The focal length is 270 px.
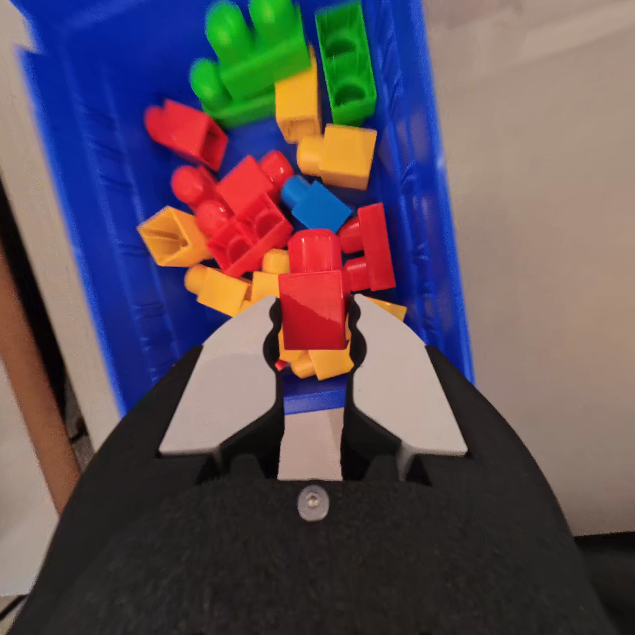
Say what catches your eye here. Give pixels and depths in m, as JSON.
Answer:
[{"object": "red one-stud block", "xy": [313, 302], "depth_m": 0.126}, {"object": "blue bin", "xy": [103, 192], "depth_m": 0.181}]

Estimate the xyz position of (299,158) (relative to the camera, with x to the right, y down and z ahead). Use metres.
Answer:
(-0.014, -0.123, 0.207)

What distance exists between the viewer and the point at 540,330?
8.89 inches

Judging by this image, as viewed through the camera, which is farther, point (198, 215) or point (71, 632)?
point (198, 215)

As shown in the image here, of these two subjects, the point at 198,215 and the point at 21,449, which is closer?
the point at 198,215

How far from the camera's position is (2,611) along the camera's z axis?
118.2cm

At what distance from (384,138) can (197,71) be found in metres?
0.145

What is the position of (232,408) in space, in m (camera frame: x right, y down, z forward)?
(-0.022, 0.024, 0.071)

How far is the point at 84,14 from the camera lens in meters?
0.164

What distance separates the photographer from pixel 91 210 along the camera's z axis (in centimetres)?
17.2

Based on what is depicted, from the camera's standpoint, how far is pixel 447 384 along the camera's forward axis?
78 millimetres

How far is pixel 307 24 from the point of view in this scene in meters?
0.194

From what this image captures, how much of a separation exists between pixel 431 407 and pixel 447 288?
0.090 meters

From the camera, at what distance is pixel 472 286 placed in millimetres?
229

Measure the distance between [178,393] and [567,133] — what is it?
0.313m

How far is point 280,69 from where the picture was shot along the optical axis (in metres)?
0.188

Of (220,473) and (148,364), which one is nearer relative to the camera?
(220,473)

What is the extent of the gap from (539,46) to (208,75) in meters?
0.250
